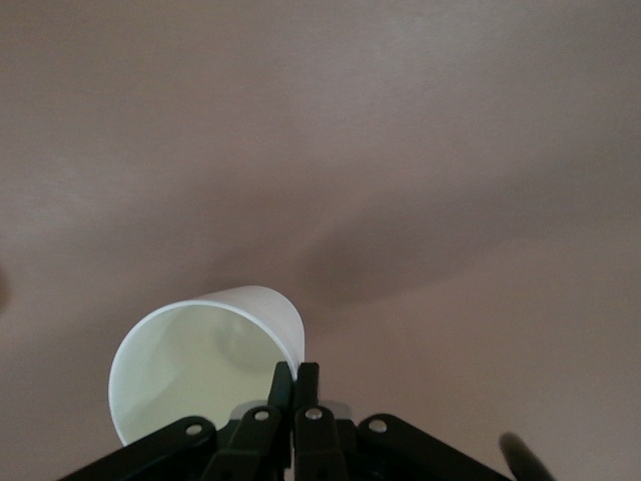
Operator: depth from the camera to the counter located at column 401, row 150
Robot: 0.269 m
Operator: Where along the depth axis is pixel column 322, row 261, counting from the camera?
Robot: 0.291 m
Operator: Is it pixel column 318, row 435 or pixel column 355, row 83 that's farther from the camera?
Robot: Pixel column 355, row 83
